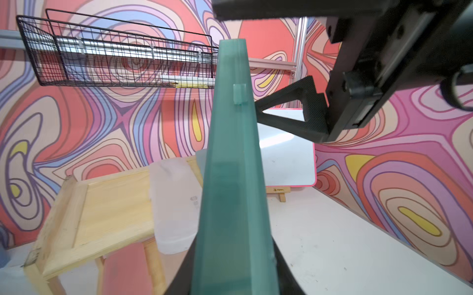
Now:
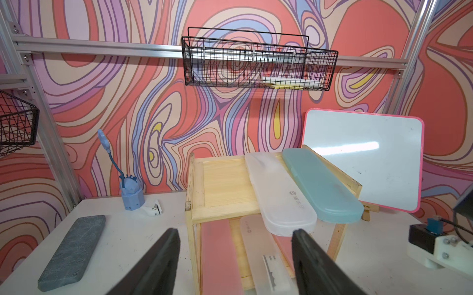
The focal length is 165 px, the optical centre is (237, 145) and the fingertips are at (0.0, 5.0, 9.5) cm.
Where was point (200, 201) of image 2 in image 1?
[68, 241]
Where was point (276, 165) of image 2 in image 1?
[184, 169]
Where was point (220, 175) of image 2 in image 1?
[111, 197]
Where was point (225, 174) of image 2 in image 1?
[119, 193]
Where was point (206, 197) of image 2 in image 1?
[80, 232]
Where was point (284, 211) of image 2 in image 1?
[181, 223]
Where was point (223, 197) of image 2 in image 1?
[107, 226]
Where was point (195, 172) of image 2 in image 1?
[70, 202]
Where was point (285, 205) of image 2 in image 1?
[182, 214]
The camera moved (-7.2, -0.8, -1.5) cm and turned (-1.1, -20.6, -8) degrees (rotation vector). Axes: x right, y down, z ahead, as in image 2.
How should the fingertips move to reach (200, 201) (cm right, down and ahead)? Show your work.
In image 1: (68, 241)
Lens distortion: small
With the camera's turn undone = (68, 241) rotated by (1.1, 20.6, 8) degrees = (153, 200)
Shift in x = 153 - 200 = -47 px
Pixels from centre = 153 - 237 = -84 px
Depth = (focal length * move right - pixels from centre * move ahead) / shift = (165 * (-7.2) - (-84) * (-1.5)) / (-47) = (-1188 - 126) / (-47) = -1314 / (-47) = 28.0 cm
Right of the camera ~ -6.3 cm
Down from the camera ~ 9.0 cm
From the fingertips = (right, down, depth) - fingertips = (-6.3, 9.0, 28.0) - (0.0, 5.0, 9.5) = (-6.3, 4.0, 18.5) cm
If I closed now, would that point be between the fingertips? no
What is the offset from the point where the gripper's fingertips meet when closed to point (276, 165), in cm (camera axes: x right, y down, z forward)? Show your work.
In image 1: (184, 169)
Lens distortion: small
With the camera's turn undone = (184, 169) rotated by (1.1, 20.6, 8) degrees = (242, 161)
Shift in x = 242 - 276 = -34 px
Pixels from centre = 242 - 237 = 5 px
Depth = (focal length * move right - pixels from centre * move ahead) / shift = (165 * (-7.2) - 5 * (-1.5)) / (-34) = (-1188 - (-7.5)) / (-34) = -1180.5 / (-34) = 34.7 cm
Right of the camera ~ 8.2 cm
Down from the camera ~ 3.9 cm
From the fingertips = (right, down, depth) - fingertips = (8.2, 3.9, 34.7) - (0.0, 5.0, 9.5) = (8.2, -1.1, 25.2) cm
If I closed now, would that point be between the fingertips? no
